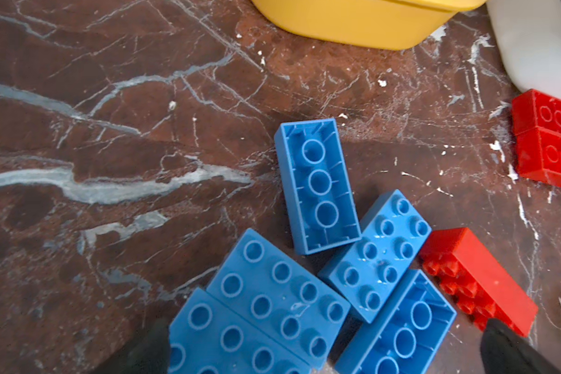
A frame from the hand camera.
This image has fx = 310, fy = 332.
**Should the camera pan right to bring the red lego at column 457, row 259 to the centre of the shot?**
Yes

**Measuring the red lego at column 457, row 259's sideways offset from the gripper along the camera's left-to-right axis, is it negative or positive?**
Positive

**To set a sponge in the same half of the image as the part of the yellow tub at column 386, row 8, should the robot put it in the right or left half?**
Right

